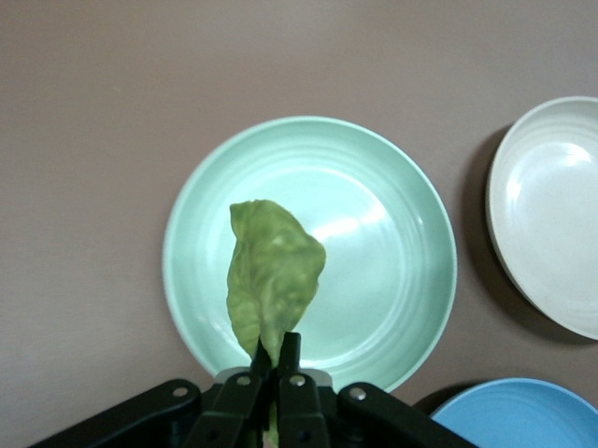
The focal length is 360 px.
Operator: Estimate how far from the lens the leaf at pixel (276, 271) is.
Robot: 14.9 cm
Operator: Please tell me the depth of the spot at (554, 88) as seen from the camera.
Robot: 33.4 cm
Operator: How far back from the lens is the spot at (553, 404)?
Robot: 26.5 cm
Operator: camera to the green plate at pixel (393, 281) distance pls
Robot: 26.9 cm
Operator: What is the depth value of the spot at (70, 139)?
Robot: 25.5 cm
